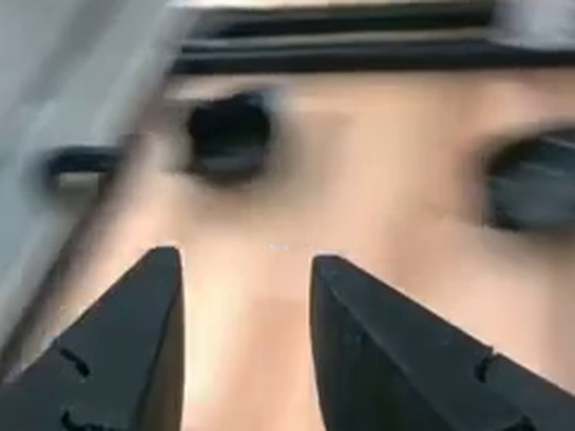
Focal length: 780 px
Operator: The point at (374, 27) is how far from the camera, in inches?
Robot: ~26.5 in.
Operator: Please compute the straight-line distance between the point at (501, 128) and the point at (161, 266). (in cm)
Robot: ~50.2 cm.
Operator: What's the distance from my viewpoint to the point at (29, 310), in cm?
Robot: ~53.0 cm.
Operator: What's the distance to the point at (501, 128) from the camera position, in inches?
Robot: ~22.4 in.
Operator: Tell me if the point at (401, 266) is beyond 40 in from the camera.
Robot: Nope.
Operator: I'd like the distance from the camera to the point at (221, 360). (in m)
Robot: ~0.484 m.
